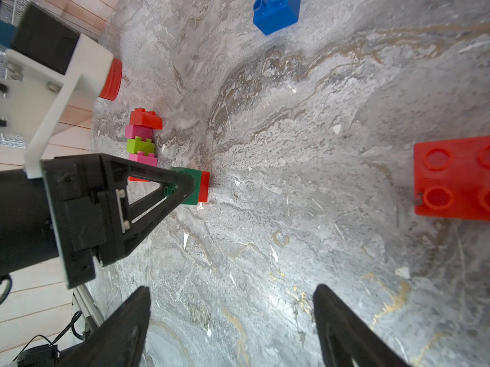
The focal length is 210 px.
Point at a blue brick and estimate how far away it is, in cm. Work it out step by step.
Location: (275, 13)
Edge pixels: (253, 17), (298, 17)
Size in the image = 298 - 253 = 45 px
True size: about 3.7 cm
Depth = focal length * true size / size in the image = 210 * 3.7 / 45 = 17.3 cm
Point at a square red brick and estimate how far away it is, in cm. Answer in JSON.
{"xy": [472, 177], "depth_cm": 8.4}
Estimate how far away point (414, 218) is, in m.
0.111
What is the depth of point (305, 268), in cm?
15.0
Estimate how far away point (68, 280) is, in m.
0.107
